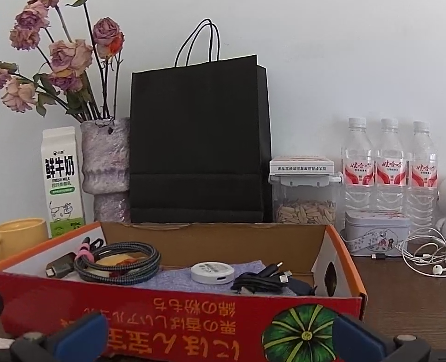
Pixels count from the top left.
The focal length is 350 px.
Comparing the red cardboard box at 183,317 with the seed jar at 307,196, the object at greater depth is the seed jar.
From the white round disc at 212,271 to the seed jar at 307,196 it is 30cm.
Between the red cardboard box at 183,317 and the blue-grey cloth at 175,277, the distance is 8cm.
